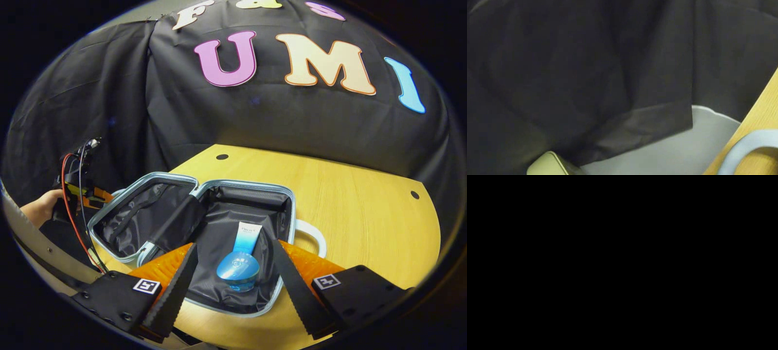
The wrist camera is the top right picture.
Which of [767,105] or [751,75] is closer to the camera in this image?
[767,105]

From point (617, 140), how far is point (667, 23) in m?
0.59

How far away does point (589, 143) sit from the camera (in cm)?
75.7

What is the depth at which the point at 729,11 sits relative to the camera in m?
0.46

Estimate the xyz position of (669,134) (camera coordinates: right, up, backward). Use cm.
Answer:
(22.6, -26.4, -82.9)

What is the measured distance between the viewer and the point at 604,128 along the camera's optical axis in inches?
29.01

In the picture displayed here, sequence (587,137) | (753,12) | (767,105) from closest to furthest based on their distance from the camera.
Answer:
(767,105) → (753,12) → (587,137)

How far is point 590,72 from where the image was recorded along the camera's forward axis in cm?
49.9

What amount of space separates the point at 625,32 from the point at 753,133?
1.437 ft

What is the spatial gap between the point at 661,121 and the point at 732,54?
0.45 m

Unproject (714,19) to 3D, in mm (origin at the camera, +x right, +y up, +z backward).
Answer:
(290, 283, -526)

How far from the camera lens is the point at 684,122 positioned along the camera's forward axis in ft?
2.67

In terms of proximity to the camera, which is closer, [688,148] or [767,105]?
[767,105]

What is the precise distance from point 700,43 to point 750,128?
0.55 meters

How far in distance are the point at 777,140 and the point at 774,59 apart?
537mm

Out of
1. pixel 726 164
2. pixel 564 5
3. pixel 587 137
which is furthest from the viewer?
pixel 587 137

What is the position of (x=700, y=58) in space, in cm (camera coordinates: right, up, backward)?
(31.4, 14.4, -68.7)

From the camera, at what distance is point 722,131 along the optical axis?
2.603ft

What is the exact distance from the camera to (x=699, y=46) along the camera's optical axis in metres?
0.65

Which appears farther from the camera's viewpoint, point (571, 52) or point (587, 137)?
point (587, 137)

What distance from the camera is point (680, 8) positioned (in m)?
0.49

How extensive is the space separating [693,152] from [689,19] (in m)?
0.68

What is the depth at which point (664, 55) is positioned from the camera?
1.949 feet
